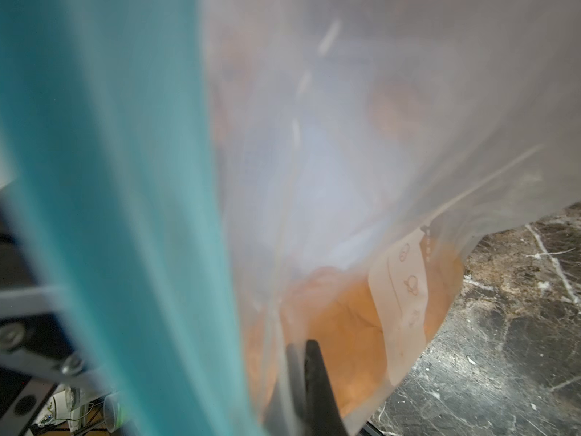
1. Checking: how far is the point at (525,283) from my camera right now in millimeters? Answer in a sentence.
It's roughly 236 mm from the lens.
2. how far behind the point at (566,193), depth-wise, is the point at (483,346) in millimeters? Answer in a sentence.
That's about 40 mm.
3. Measure the point at (488,350) to the point at (566,193), straight line. Give it in millimeters. Answer in a sentence.
The distance is about 166 mm.
4. From where this photo was taken, how far away is the point at (488,350) in millimeters? Answer in a sentence.
It's about 254 mm away.
